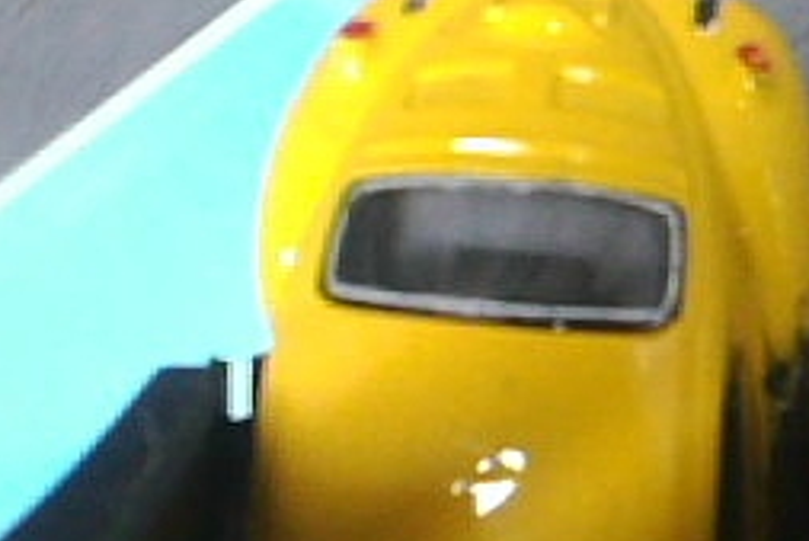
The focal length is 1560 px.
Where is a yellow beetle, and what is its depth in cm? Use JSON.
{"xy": [545, 200], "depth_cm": 11.3}
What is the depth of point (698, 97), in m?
0.12
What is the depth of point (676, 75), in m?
0.12
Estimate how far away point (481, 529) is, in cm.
10.7
